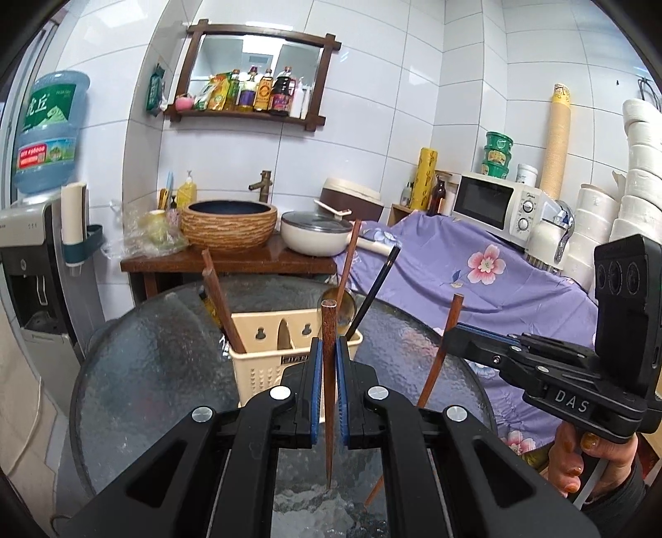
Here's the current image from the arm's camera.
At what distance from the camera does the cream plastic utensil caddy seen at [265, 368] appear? 235 millimetres
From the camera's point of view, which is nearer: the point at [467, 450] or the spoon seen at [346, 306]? the point at [467, 450]
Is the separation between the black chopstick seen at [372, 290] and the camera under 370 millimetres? yes
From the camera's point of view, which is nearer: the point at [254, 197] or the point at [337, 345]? the point at [337, 345]
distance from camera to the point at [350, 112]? 1114 millimetres
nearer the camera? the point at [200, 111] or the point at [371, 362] the point at [371, 362]
